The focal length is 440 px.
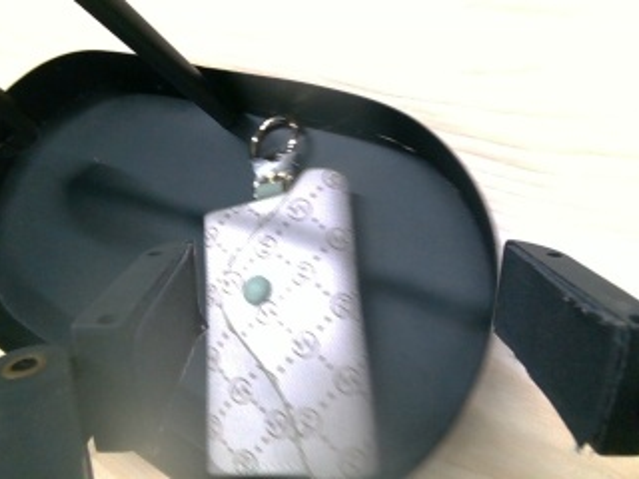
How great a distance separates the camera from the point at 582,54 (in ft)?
0.56

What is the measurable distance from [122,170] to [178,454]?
0.15 meters

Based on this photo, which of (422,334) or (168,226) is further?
(168,226)

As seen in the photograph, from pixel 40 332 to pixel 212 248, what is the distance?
123 millimetres

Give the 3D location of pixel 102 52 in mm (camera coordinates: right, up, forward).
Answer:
(-116, 100, 227)

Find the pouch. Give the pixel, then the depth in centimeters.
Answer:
(290, 330), 14.8 centimeters

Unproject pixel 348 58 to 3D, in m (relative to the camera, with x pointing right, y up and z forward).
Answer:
(0.014, 0.086, 0.207)

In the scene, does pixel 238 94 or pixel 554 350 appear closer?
pixel 554 350

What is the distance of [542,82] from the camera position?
0.17m

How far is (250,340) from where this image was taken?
6.00 inches

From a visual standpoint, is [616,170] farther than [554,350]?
Yes

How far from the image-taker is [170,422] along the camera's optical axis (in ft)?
0.59

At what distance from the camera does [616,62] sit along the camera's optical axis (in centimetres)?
16.6

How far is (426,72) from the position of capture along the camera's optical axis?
0.19m

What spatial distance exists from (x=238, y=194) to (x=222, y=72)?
0.05 metres

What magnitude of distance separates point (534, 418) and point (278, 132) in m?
0.15

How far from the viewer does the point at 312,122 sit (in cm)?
19.8

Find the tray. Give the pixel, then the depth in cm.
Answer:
[86,200], 23.7 cm

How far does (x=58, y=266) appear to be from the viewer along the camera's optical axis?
0.758ft
